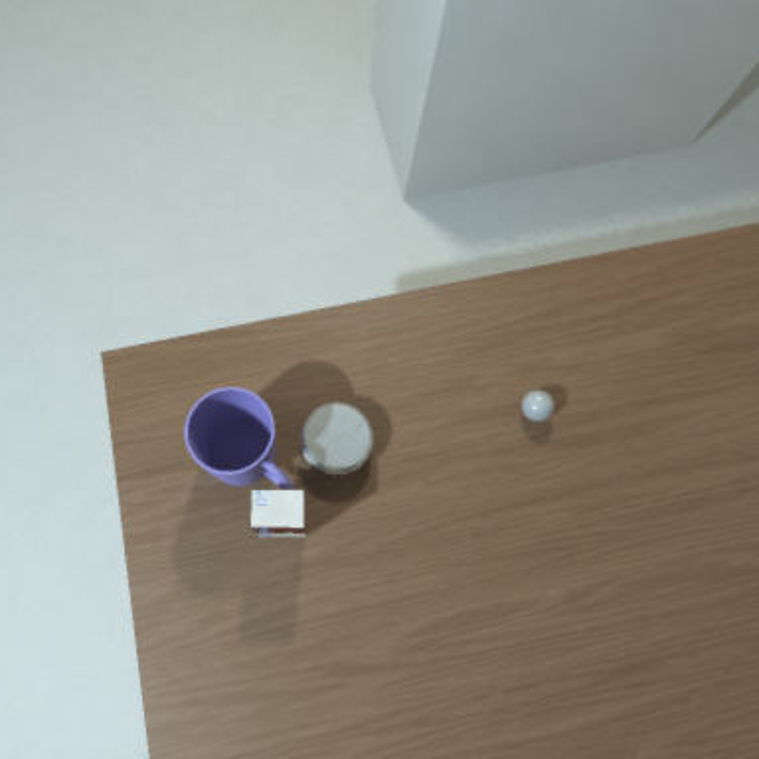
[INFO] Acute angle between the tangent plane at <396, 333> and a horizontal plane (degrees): 0
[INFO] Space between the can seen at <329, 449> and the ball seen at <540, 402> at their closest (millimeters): 189
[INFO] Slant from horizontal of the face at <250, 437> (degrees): 0
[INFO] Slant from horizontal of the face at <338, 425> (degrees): 0
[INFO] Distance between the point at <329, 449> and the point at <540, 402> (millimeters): 260
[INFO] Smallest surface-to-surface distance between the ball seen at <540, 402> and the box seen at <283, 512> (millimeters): 287
